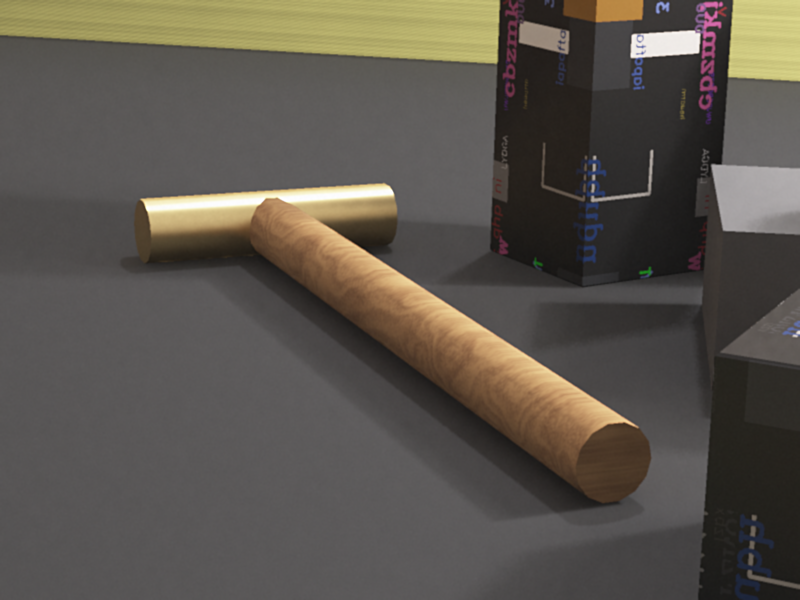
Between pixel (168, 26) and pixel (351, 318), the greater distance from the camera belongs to pixel (168, 26).
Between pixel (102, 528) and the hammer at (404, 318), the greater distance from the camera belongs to the hammer at (404, 318).
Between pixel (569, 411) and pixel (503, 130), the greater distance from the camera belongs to pixel (503, 130).
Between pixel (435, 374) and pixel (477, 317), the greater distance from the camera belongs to pixel (477, 317).
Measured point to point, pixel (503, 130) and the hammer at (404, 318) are 18.1 centimeters apart.
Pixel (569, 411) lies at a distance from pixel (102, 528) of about 14.1 centimeters.
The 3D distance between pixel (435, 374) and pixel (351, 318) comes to 8.1 centimeters.
